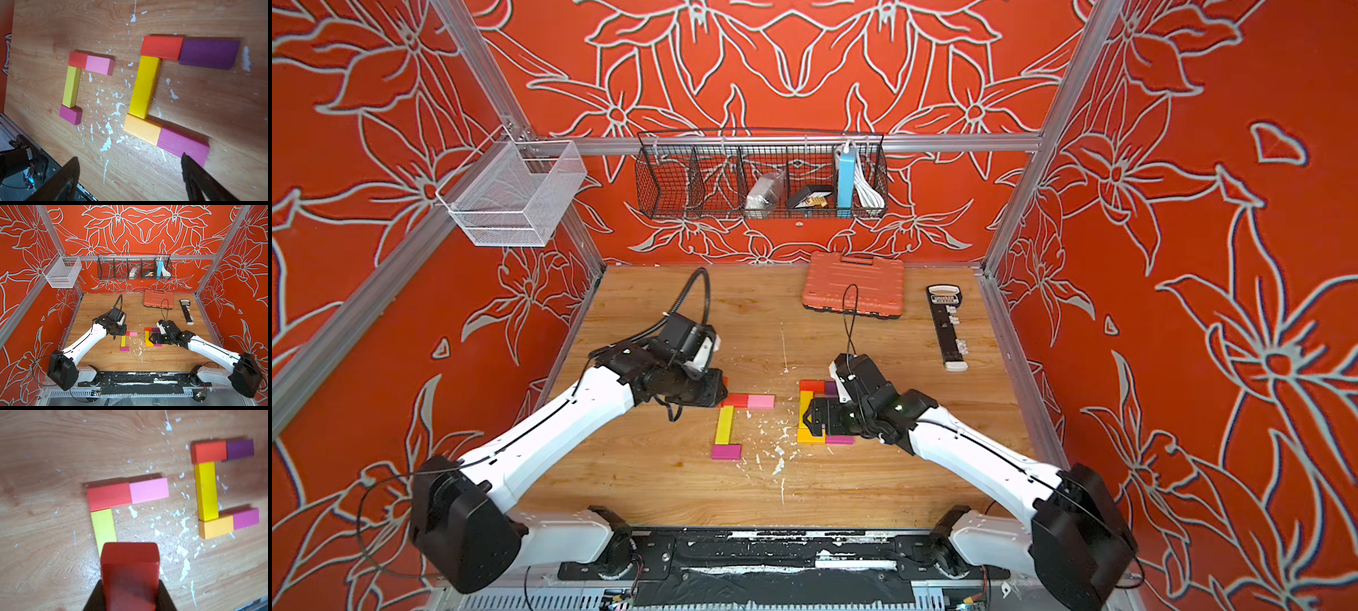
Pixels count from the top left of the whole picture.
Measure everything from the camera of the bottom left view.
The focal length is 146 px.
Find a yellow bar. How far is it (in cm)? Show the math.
Location: (103, 527)
Edge pixels: (95, 534), (115, 530)
Apparent size = √((115 - 95)² + (534 - 530)²) = 20 px
Physical size ≈ 2.9 cm
Depth = focal length × physical size / apparent size = 146 × 2.9 / 20 = 21.2 cm
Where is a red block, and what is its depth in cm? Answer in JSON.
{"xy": [128, 558], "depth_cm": 7.3}
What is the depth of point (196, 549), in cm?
26.3
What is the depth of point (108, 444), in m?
0.212
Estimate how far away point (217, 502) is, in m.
0.248
